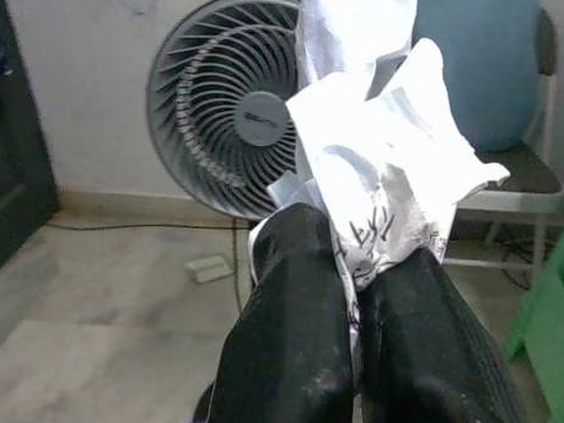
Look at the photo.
How far is the surface at [172, 396] from where the picture was taken? Answer in inches. -> Around 40 inches.
How far is the surface at [192, 55] from where the picture was taken? Answer in inches. -> Around 21 inches.
How far is the surface at [117, 360] from where the picture was taken? Answer in inches. -> Around 43 inches.
